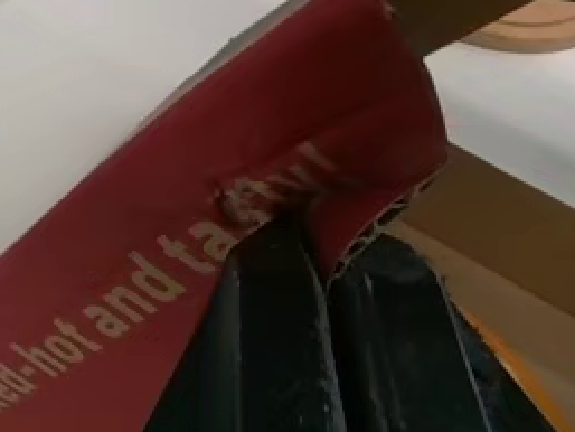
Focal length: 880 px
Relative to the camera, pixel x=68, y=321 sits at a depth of 12.2 centimetres.
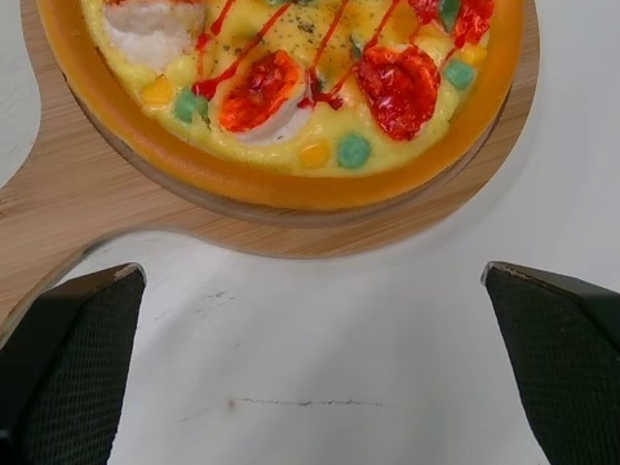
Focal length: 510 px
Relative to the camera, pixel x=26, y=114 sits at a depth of 15.9 centimetres.
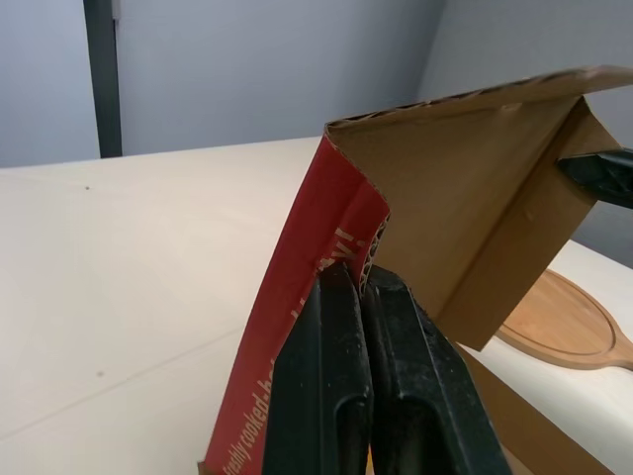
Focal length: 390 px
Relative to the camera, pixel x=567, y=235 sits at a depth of 24.8 centimetres.
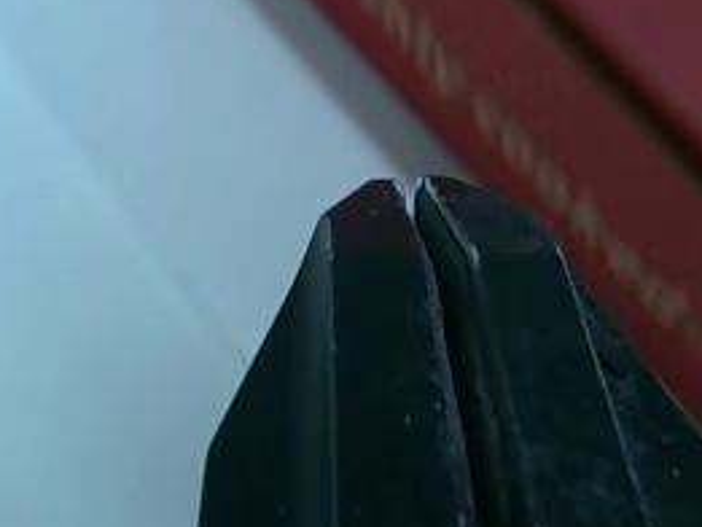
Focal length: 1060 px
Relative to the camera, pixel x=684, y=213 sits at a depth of 14.2 centimetres.
